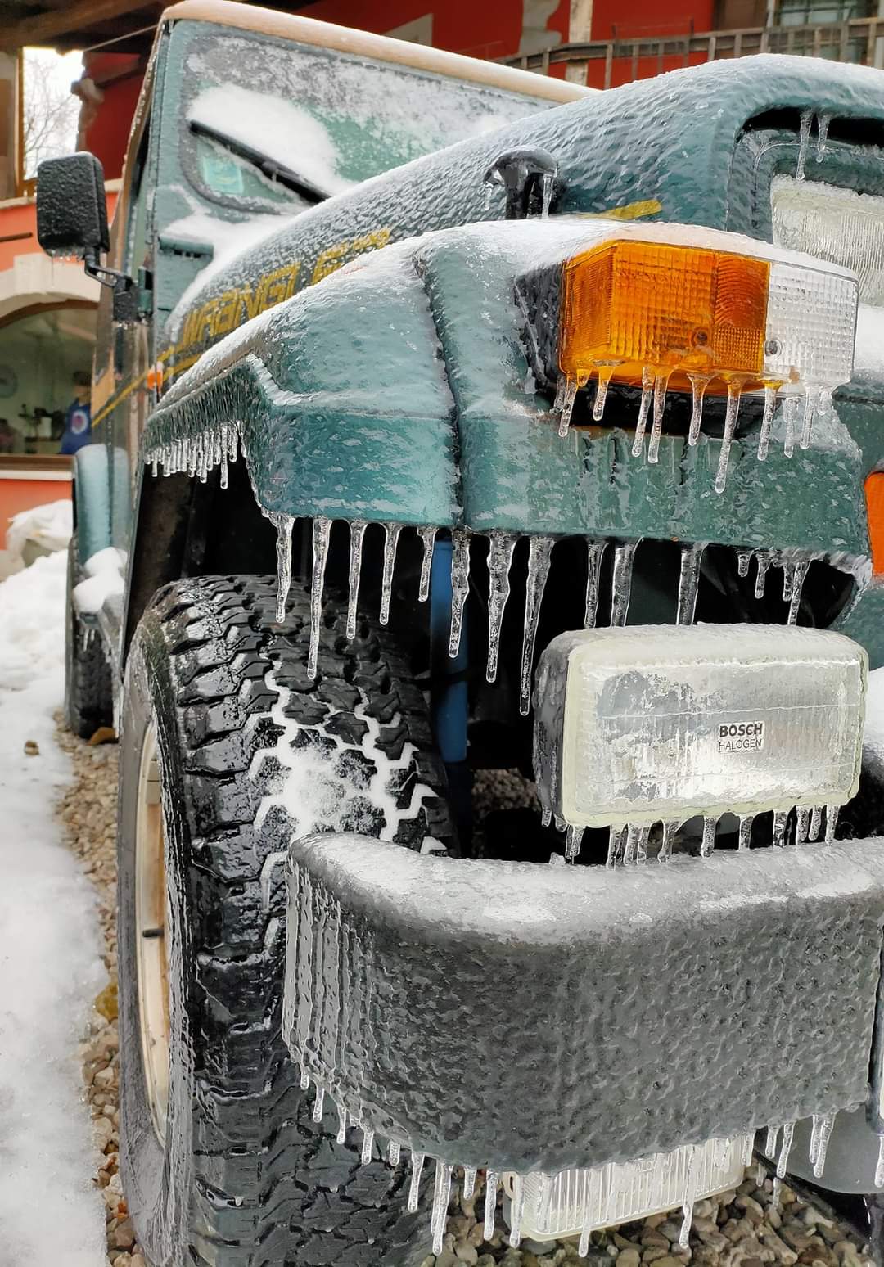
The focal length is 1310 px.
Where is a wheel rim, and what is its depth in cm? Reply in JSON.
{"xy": [151, 935], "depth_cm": 127.8}
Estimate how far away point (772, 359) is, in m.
0.85
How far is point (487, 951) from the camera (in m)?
0.79
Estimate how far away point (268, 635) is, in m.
1.08
